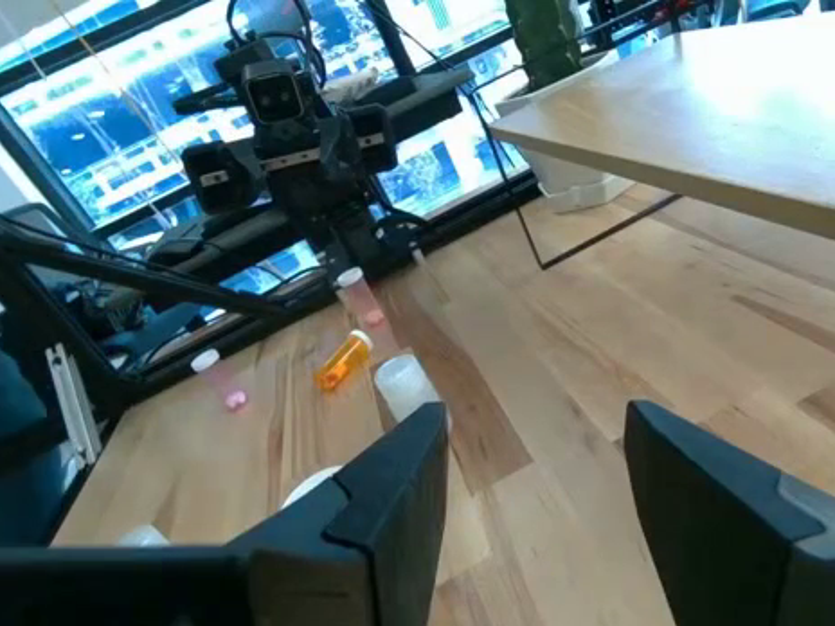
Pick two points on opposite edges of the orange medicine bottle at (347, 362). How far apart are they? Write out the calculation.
True size ≈ 6.4 cm
Edges: (323, 390), (368, 338)
Apparent size = √((368 - 323)² + (390 - 338)²) = 69 px
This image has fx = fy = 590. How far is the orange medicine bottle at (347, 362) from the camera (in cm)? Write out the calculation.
Distance from the camera = focal length × true size / apparent size = 590 × 6.4 / 69 = 54.7 cm
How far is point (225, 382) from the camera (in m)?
0.65
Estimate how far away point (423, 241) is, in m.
0.75
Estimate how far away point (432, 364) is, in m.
0.50
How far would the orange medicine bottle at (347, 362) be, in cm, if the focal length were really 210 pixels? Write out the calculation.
Distance from the camera = focal length × true size / apparent size = 210 × 6.4 / 69 = 19.5 cm
